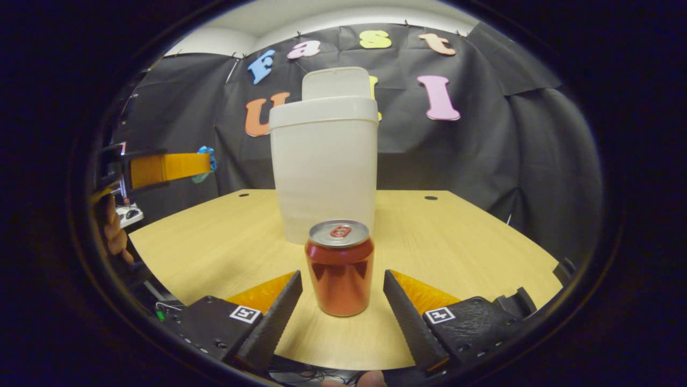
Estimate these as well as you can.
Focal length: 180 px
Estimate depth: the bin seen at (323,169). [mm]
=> roughly 265 mm
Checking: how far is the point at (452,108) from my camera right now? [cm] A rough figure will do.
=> roughly 57 cm
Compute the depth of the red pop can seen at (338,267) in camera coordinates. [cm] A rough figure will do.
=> roughly 12 cm
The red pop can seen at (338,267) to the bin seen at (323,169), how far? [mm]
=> roughly 184 mm
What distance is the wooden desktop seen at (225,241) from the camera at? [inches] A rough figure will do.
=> roughly 12 in
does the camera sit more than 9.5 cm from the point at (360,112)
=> yes
